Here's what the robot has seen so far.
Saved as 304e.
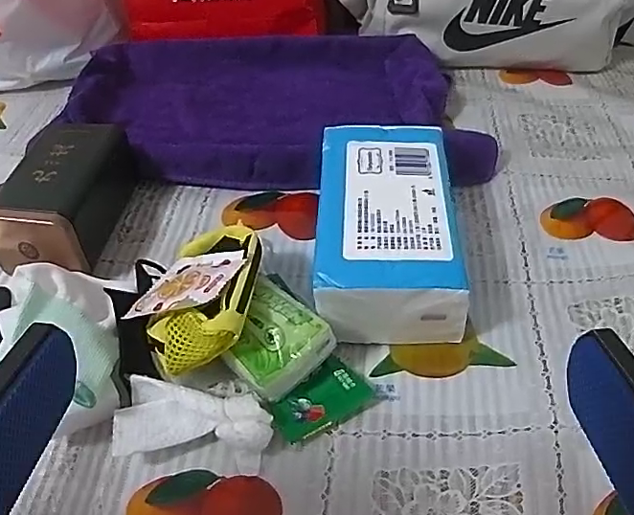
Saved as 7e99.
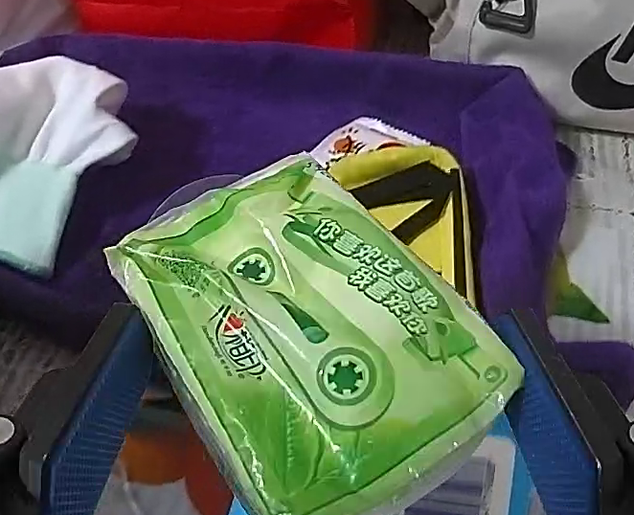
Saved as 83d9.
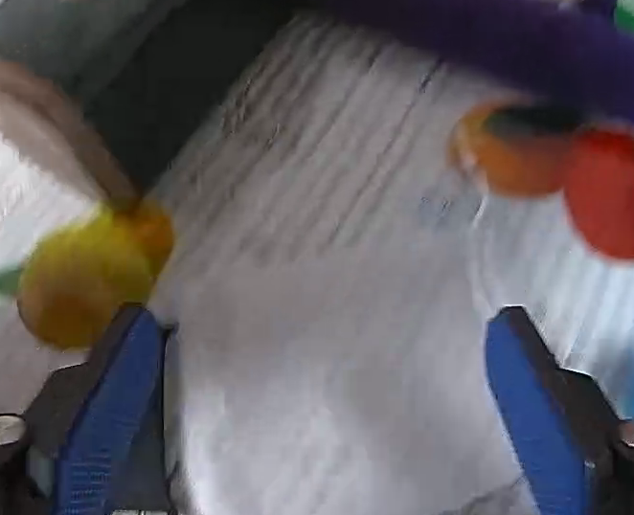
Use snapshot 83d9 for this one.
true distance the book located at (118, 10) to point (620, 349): 0.186 m.
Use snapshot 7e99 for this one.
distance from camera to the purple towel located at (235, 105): 0.365 m.
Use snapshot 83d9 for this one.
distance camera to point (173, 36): 0.176 m.
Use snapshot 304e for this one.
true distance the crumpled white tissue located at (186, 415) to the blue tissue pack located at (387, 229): 0.160 m.
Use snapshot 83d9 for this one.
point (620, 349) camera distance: 0.161 m.
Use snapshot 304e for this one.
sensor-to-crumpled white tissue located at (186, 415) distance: 0.317 m.
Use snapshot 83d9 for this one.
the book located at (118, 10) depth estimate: 0.164 m.
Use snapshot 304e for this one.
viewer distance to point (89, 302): 0.345 m.
